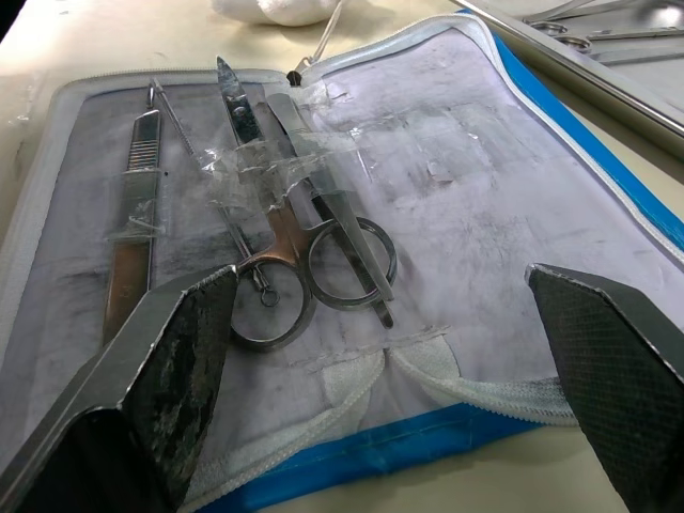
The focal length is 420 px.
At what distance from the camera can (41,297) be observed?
0.094 metres

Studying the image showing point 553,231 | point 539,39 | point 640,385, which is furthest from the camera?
point 539,39

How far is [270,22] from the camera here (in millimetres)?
222

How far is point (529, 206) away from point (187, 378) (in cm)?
10.0

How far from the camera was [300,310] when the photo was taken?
99 mm

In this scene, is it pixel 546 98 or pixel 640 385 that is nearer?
pixel 640 385

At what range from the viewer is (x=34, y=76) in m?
0.186

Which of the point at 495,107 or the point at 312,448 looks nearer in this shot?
the point at 312,448

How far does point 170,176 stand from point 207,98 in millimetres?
45

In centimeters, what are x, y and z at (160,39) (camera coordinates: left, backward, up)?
(9.2, -21.1, 10.8)

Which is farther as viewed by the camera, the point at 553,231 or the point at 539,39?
the point at 539,39

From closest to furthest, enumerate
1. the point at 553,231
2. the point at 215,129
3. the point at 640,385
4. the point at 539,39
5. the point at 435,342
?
the point at 640,385 < the point at 435,342 < the point at 553,231 < the point at 215,129 < the point at 539,39

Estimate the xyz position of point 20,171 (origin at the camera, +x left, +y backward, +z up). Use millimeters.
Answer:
(107, -138, 27)

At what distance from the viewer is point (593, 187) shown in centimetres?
12.3

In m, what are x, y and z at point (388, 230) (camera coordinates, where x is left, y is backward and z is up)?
(-0.013, -0.114, 0.006)

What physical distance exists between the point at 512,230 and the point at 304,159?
0.063m

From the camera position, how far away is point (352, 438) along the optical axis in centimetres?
8.0

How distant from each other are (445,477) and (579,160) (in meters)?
0.105

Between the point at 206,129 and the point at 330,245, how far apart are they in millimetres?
66

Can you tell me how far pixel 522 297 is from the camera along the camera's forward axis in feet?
0.323

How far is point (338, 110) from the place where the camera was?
0.495 ft

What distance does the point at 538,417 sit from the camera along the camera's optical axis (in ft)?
0.261

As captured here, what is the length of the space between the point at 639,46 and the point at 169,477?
0.246 meters
